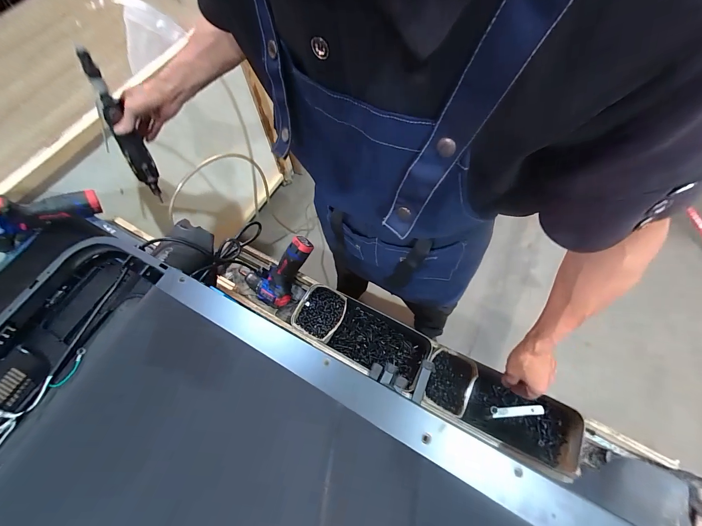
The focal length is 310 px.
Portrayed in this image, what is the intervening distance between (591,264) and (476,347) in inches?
40.80

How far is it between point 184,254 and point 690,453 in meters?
1.832

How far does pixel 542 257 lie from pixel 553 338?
46.03 inches

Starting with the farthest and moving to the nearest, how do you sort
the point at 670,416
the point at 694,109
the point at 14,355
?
1. the point at 670,416
2. the point at 14,355
3. the point at 694,109

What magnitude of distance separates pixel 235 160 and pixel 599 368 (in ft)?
6.121

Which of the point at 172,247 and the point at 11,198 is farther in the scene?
the point at 11,198

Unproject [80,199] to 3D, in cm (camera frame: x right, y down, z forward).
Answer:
(-66.2, -15.5, 75.0)

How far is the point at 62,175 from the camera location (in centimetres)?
78.8

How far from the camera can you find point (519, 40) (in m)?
0.157

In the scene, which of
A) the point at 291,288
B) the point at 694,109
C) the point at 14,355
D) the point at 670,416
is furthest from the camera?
the point at 670,416

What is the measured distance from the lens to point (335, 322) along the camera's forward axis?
0.729 metres

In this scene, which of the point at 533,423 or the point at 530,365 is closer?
the point at 530,365

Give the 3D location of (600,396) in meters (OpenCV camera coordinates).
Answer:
(1.074, 0.576, 1.319)

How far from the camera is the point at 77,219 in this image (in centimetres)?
72.0

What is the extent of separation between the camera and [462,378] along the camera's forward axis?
681mm

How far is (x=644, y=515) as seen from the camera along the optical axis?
0.381m

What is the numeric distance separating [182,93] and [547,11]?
66.4cm

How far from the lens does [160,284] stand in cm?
46.5

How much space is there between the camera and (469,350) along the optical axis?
129.9 centimetres

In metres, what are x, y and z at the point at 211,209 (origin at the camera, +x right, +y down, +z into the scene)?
(-0.580, -0.224, 1.275)

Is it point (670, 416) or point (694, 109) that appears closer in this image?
point (694, 109)

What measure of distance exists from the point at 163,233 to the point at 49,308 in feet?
2.028

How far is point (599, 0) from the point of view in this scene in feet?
0.474
